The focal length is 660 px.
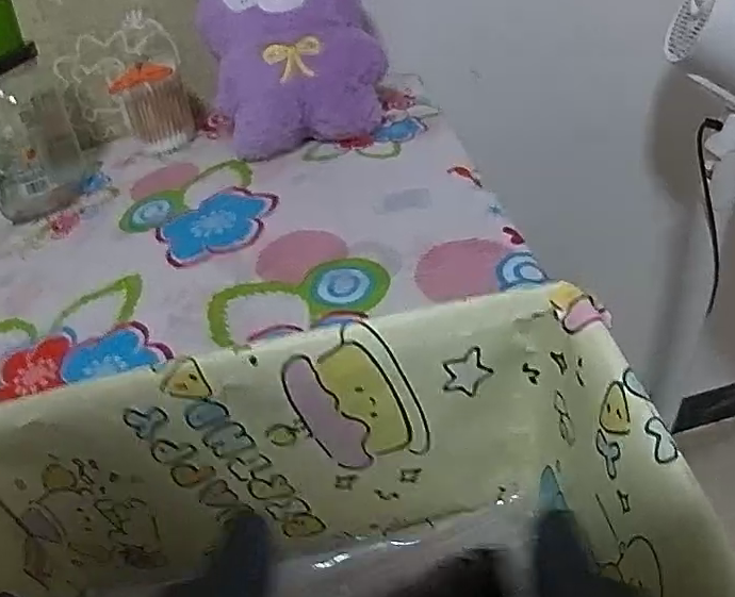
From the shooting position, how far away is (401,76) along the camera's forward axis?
0.626m

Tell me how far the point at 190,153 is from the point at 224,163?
0.173 ft

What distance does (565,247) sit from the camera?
78.8cm

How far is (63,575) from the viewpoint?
19.8cm

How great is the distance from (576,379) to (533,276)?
19.0cm

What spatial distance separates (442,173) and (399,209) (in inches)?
1.97

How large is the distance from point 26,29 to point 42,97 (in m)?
0.142

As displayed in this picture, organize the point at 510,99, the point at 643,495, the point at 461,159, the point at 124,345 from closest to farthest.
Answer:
the point at 643,495 < the point at 124,345 < the point at 461,159 < the point at 510,99

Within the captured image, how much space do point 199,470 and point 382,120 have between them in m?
0.405

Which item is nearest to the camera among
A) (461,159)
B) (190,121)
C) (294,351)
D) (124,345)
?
(294,351)

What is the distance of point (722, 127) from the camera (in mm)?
547

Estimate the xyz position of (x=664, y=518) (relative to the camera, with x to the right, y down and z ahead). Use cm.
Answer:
(5.7, 4.1, 11.1)

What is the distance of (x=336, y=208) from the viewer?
419 millimetres

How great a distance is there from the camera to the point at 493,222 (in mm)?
380

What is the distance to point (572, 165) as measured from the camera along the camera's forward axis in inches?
28.35

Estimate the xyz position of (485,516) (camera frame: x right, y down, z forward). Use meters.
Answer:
(0.036, 0.067, 0.191)

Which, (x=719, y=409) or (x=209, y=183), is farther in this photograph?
(x=719, y=409)

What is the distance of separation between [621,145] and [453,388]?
64.4cm

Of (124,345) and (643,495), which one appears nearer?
(643,495)

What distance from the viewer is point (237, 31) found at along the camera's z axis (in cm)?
48.1

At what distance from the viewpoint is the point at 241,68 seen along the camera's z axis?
0.481 meters

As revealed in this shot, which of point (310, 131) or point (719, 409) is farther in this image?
point (719, 409)

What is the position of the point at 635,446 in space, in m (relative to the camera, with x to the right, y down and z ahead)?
(0.054, 0.029, 0.123)
